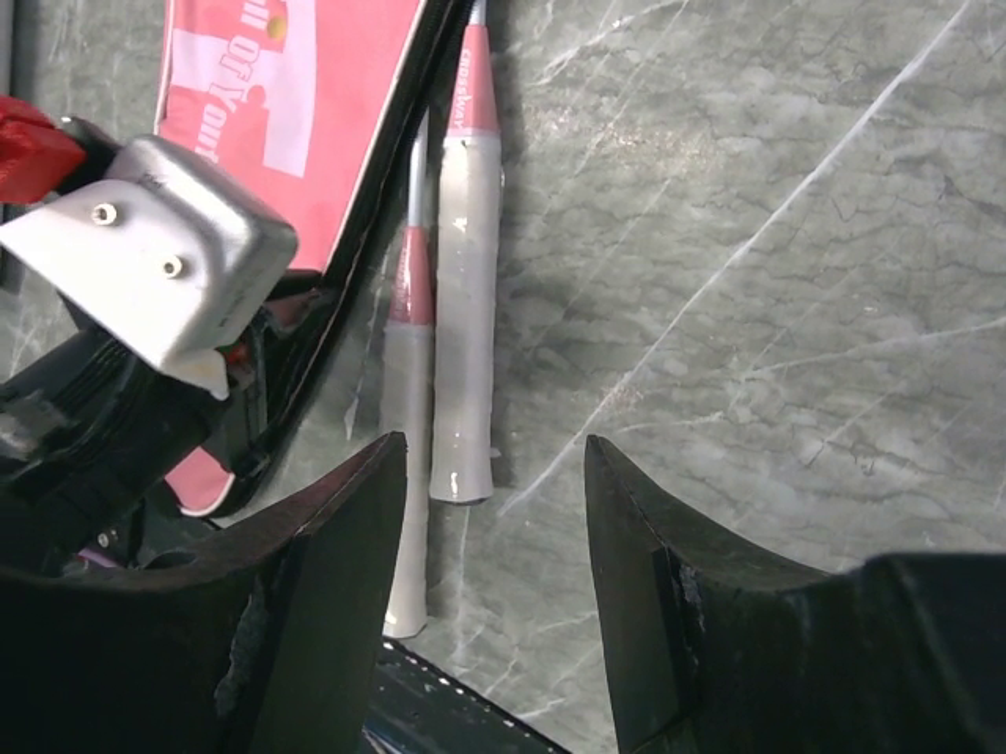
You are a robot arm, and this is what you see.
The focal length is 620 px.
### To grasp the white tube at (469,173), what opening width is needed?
roughly 1.0 in

